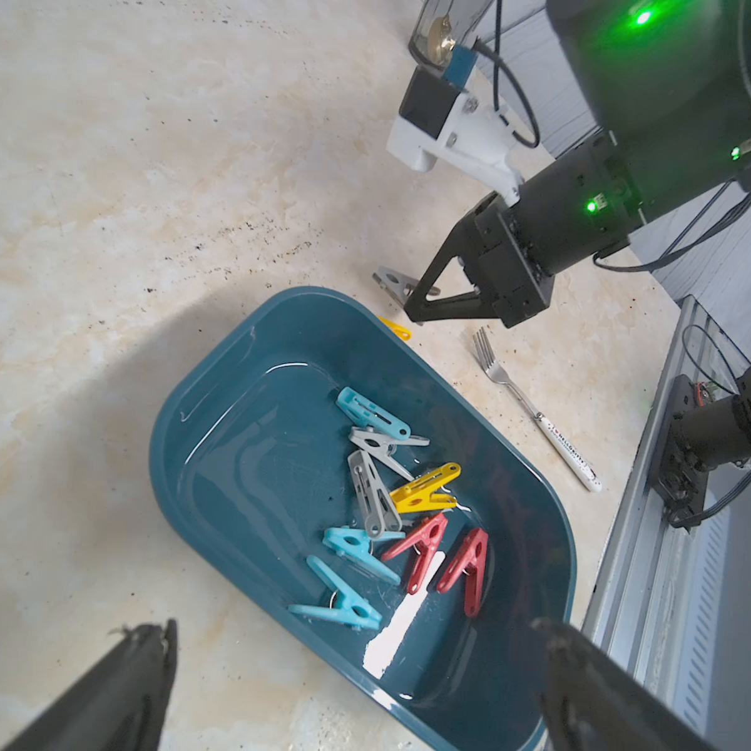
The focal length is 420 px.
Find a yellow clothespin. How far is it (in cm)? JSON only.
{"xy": [417, 496], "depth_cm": 28.2}
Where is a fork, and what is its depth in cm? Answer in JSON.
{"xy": [487, 361], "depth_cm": 38.8}
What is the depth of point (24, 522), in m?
0.200
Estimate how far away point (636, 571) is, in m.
0.378
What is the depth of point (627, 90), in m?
0.187
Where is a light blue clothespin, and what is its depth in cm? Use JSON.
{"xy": [358, 408], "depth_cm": 28.9}
